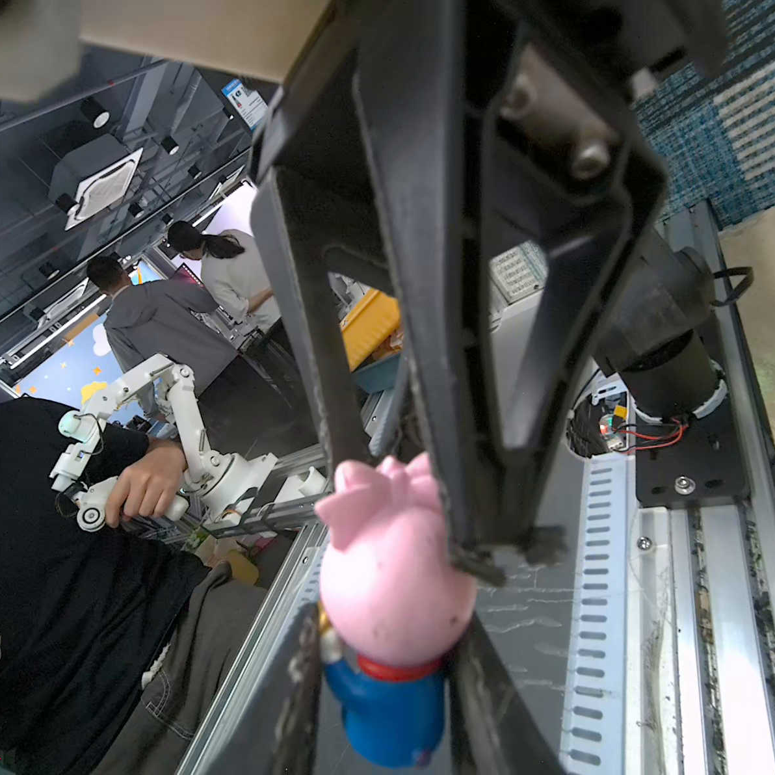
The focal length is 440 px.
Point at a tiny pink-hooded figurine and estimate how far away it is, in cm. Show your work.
Position in the image: (394, 597)
Endpoints: (324, 613), (473, 608)
Apparent size = sqrt((473 - 324)^2 + (613 - 608)^2) = 149 px
Actual size: about 2.7 cm
Distance = focal length * actual size / apparent size = 440 * 2.7 / 149 = 8.0 cm
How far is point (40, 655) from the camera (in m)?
0.64
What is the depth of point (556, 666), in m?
0.30
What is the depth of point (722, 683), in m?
0.24
